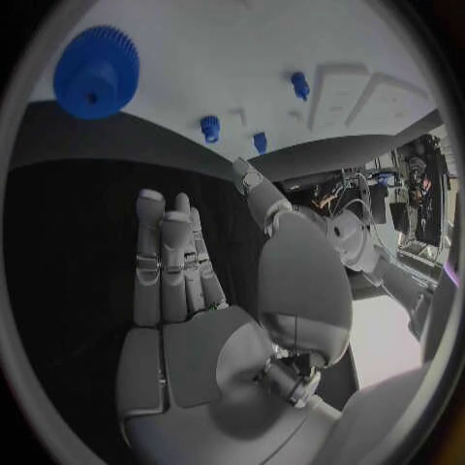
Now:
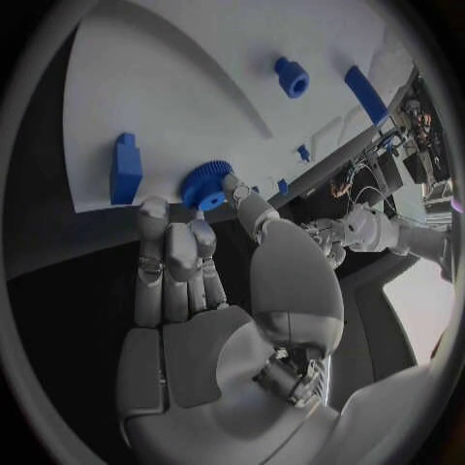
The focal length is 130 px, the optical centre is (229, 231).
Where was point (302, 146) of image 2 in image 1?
[300, 75]
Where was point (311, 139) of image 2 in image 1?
[316, 72]
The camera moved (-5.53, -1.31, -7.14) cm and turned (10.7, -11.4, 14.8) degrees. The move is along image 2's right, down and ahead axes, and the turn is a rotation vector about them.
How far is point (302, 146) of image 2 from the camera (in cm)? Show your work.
Same point in image 1: (300, 75)
Lens distortion: too large to triangulate
Depth ~ 15.4 cm
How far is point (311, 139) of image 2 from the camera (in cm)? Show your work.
Same point in image 1: (316, 72)
Lens distortion: too large to triangulate
Depth ~ 14.6 cm
